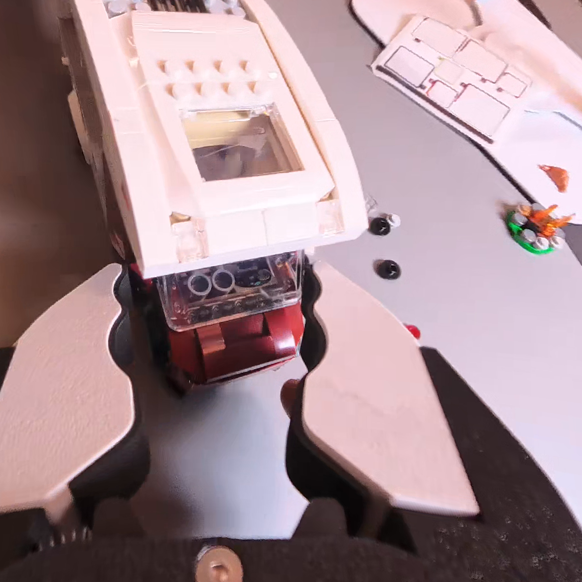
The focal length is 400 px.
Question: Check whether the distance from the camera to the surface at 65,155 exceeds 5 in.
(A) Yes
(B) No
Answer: A

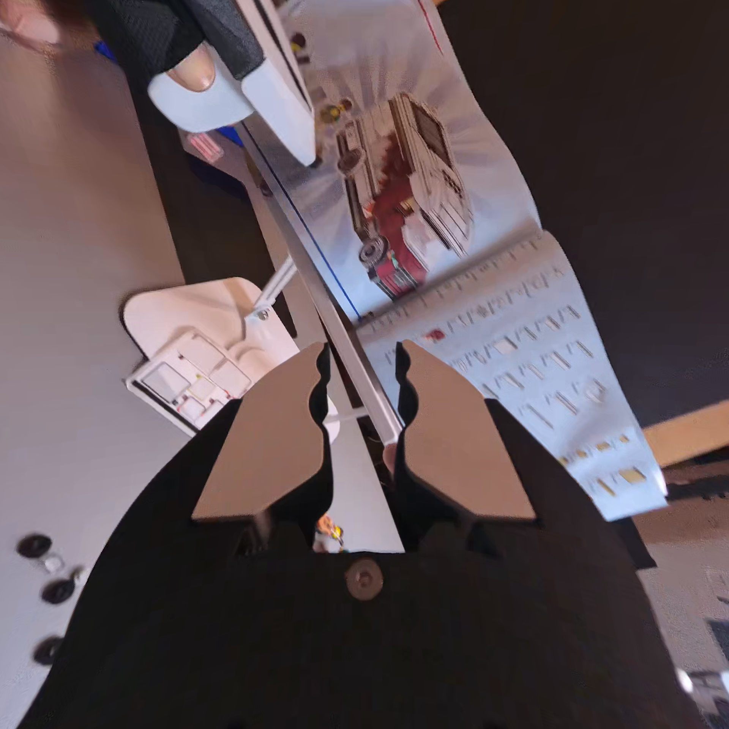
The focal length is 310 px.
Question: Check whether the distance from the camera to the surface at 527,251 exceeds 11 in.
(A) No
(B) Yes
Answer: A

